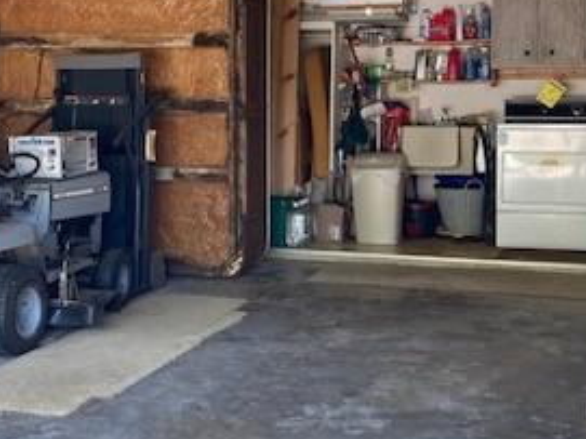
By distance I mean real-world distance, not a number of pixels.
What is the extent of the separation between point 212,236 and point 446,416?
3457 mm

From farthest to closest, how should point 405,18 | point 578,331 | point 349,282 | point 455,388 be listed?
point 405,18 > point 349,282 > point 578,331 > point 455,388

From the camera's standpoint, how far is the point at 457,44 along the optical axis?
905cm

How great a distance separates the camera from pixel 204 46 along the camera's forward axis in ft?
25.3

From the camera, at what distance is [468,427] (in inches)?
180

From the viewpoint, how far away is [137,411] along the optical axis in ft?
15.4

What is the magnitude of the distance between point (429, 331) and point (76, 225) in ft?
7.57

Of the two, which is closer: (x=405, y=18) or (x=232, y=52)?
(x=232, y=52)

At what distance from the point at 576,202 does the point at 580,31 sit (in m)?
1.30

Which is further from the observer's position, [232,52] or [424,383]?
[232,52]

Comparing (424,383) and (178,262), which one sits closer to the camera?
(424,383)

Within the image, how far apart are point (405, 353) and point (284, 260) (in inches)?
115

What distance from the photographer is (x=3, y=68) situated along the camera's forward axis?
8.23 m

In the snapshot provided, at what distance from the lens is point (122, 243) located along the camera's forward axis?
7228mm

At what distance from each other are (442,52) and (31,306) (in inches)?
183

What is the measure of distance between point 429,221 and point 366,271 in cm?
139

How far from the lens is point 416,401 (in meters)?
4.93

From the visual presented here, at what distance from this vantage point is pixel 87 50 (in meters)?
7.95

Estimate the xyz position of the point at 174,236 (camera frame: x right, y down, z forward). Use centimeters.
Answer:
(-86, 12, 796)

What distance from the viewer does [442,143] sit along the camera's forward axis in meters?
9.01

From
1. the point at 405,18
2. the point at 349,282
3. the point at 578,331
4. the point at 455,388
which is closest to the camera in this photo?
the point at 455,388

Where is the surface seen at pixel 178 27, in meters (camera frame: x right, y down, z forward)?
(-0.81, -1.37, 7.75)

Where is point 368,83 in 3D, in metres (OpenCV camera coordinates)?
(0.64, -1.16, 9.41)
